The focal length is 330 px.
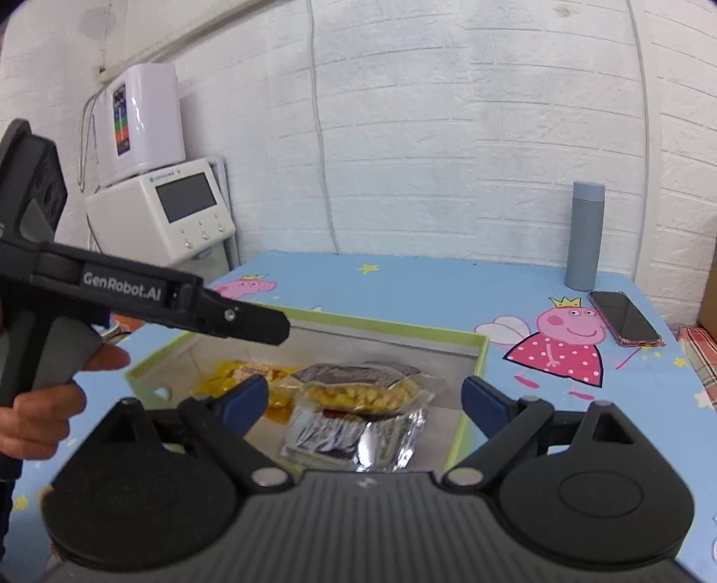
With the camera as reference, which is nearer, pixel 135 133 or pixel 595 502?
pixel 595 502

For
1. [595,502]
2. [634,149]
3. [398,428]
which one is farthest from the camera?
[634,149]

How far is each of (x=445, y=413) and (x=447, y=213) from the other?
443 millimetres

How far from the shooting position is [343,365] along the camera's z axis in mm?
258

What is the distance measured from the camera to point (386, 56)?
1.729 ft

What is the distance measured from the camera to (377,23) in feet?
1.63

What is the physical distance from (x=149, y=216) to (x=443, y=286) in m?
0.64

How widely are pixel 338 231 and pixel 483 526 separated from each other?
0.73m

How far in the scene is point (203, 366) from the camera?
321mm

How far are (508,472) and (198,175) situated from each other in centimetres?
87.1

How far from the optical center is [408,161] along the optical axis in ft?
2.02

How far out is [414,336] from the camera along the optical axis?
0.914 feet

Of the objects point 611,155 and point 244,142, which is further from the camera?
point 244,142

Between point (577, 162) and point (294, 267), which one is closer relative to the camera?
point (577, 162)

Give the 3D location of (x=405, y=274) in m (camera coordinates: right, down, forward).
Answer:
(0.066, -0.044, 0.612)

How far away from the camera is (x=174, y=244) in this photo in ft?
2.11

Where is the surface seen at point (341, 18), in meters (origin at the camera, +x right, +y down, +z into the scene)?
(-0.059, -0.581, 0.509)

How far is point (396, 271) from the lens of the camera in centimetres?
63.5

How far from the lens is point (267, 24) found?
21.91 inches

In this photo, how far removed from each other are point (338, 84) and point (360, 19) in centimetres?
15.8

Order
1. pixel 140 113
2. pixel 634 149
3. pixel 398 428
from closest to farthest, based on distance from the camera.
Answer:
pixel 398 428 → pixel 634 149 → pixel 140 113

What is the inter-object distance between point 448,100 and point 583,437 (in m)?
0.62

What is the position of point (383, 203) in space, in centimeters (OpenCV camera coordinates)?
(2.9, -19.5, 67.1)
